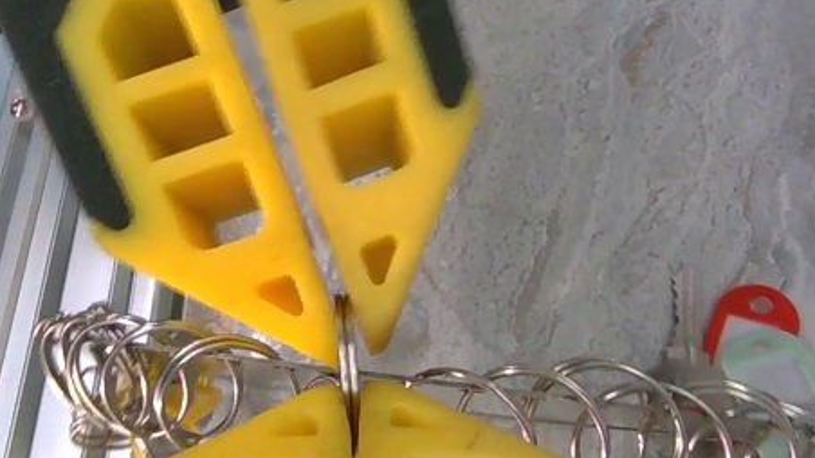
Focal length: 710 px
Lateral offset, tool tip to the whitish tag located at column 772, row 359? -> right 0.121 metres
So is the red tag located at column 750, row 309 left of the fingers, or right of them? -> right
remaining TCP advance to the red tag located at column 750, row 309? -> approx. 0.099 metres
Approach-axis distance from fingertips to the whitish tag located at column 772, row 359, please. -> approx. 0.086 metres
